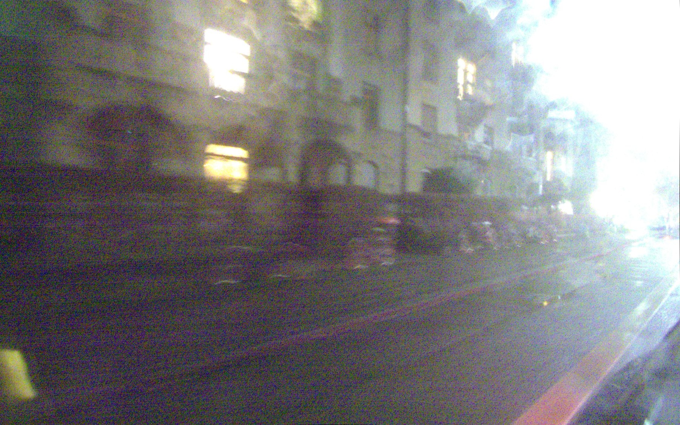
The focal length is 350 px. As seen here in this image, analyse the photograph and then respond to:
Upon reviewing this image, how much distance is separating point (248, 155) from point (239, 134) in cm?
78

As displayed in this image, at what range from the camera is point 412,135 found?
19.0 meters

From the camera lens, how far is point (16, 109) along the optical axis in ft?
29.2

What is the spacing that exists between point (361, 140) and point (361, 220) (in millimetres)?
8461

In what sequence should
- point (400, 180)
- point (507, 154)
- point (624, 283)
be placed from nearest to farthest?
1. point (624, 283)
2. point (400, 180)
3. point (507, 154)

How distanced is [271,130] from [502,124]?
21.4 meters

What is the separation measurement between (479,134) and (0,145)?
77.5 ft

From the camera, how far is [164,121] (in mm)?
10688

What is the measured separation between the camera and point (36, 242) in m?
4.75

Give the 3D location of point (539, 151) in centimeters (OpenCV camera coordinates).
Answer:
(1804, -486, 3107)

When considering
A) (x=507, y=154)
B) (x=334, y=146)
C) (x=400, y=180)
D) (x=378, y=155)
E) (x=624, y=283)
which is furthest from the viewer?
(x=507, y=154)

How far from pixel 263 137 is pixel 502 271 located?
29.3 feet

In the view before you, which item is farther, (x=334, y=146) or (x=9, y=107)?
(x=334, y=146)

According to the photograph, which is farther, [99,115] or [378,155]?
[378,155]

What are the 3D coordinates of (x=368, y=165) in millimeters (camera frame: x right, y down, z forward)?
(1646, -2059, 17435)

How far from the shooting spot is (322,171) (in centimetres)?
1462

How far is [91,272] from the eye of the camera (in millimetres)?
5339

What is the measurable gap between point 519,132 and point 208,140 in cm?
2490

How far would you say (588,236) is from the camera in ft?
63.4

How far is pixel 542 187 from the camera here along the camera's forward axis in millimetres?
31130

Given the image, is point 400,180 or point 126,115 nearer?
point 126,115

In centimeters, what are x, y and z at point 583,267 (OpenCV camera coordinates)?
(703, 160, 997)

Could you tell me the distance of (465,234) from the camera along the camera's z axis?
11486 millimetres
